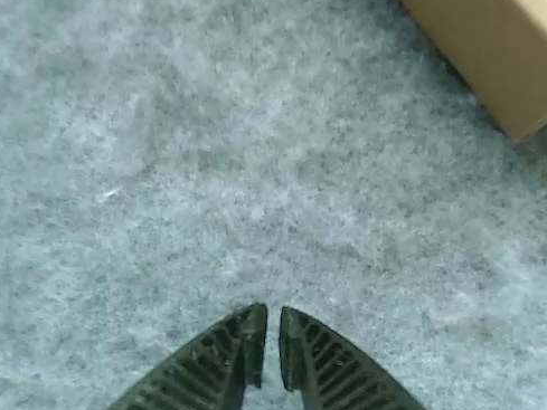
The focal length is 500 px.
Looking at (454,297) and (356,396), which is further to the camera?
(454,297)

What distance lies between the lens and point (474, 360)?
12.9 cm

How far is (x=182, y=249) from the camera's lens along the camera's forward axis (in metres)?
0.142

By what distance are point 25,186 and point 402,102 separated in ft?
0.362

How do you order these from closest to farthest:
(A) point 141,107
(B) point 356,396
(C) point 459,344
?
(B) point 356,396
(C) point 459,344
(A) point 141,107

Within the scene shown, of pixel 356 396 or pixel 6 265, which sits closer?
pixel 356 396

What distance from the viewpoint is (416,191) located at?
0.455 ft

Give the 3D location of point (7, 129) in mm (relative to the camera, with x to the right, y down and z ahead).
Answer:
(-77, -22, 154)

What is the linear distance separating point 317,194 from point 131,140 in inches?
2.20

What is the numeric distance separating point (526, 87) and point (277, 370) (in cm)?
9.4

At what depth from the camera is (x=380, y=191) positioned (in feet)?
0.458

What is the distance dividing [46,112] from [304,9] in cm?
8.1

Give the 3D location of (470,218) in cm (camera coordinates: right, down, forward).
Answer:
(5.4, 0.4, 13.6)

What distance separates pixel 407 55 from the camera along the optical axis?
14.6cm

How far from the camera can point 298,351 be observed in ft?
0.359

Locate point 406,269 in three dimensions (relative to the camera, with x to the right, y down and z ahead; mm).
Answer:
(36, 18, 135)

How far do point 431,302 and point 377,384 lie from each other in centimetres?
4.5

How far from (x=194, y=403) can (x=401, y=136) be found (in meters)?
0.090

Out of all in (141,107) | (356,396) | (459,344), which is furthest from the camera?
(141,107)

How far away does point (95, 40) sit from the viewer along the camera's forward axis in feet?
0.512

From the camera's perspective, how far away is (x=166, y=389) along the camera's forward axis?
95 millimetres

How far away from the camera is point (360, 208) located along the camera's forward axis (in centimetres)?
13.9
